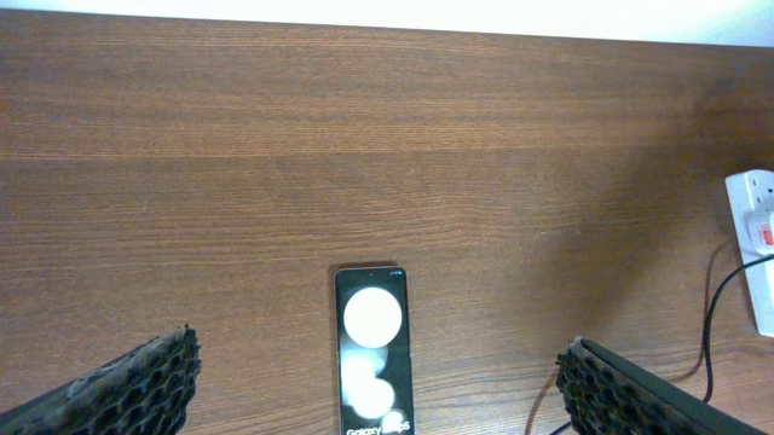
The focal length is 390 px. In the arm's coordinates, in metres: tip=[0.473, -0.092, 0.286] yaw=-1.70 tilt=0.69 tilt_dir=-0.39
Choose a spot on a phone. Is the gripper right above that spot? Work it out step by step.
Phone: pixel (371, 297)
Where the gripper would land: (322, 315)
Offset right in the picture: about 0.046 m
Offset up in the picture: about 0.016 m
Picture right, in the arm's axes = (cos(yaw), sin(yaw)) = (cos(-1.70), sin(-1.70)) = (-0.129, -0.992)
Picture up, in the arm's axes = (-sin(yaw), cos(yaw)) = (0.992, -0.129)
Move = offset right * picture right + offset up * picture up = 0.046 * (-0.129, -0.992) + 0.016 * (0.992, -0.129) = (0.010, -0.048) m
Goal = tip + move = (0.473, -0.092) + (0.010, -0.048) = (0.483, -0.140) m
Distance to move = sqrt(0.010^2 + (-0.048)^2) = 0.049 m
Lined up (within 0.02 m)? 0.049 >= 0.02, so no
